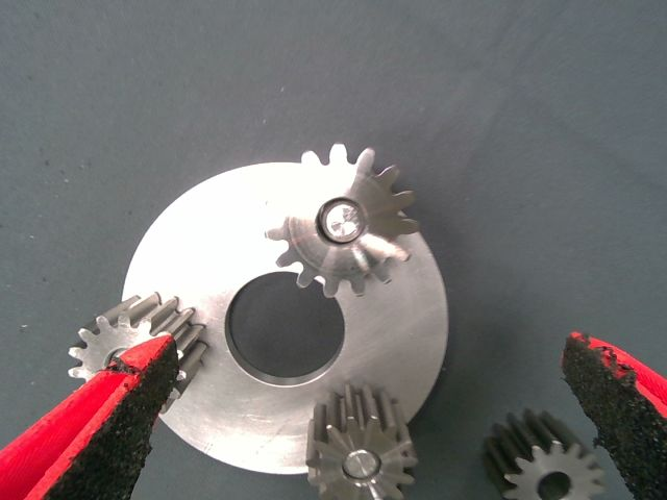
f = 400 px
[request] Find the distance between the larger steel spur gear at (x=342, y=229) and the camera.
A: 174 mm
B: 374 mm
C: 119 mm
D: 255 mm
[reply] C
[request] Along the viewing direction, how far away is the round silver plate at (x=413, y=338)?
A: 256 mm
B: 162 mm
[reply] B
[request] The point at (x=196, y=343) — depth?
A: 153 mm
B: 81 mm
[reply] A
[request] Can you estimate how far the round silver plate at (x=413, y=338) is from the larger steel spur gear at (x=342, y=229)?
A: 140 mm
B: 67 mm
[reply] B
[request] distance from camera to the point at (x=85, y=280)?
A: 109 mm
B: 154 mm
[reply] B
